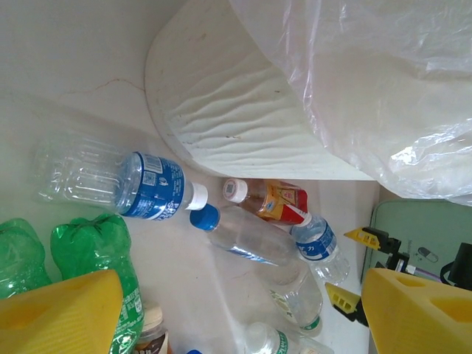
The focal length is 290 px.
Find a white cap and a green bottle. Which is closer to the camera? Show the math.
White cap: at (234, 188), depth: about 36.5 cm
Green bottle: at (85, 246), depth: about 23.0 cm
Depths: 23.0 < 36.5
Closer to the camera: green bottle
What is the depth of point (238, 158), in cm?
28.0
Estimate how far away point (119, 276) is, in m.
0.246
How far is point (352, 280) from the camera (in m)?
0.637
